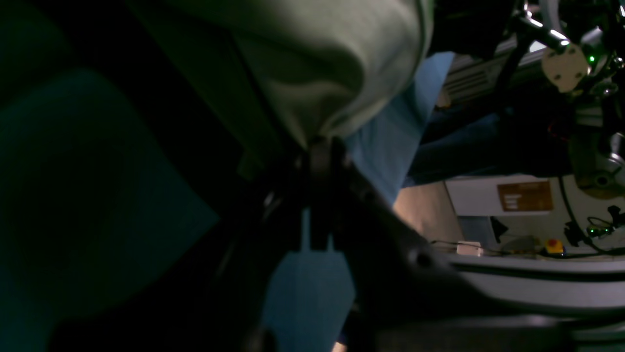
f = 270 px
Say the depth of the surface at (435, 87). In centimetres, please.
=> 30.4
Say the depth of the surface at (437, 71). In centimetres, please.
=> 31.1
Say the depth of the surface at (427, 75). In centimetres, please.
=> 29.0
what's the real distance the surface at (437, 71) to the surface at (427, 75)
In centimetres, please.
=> 3.2
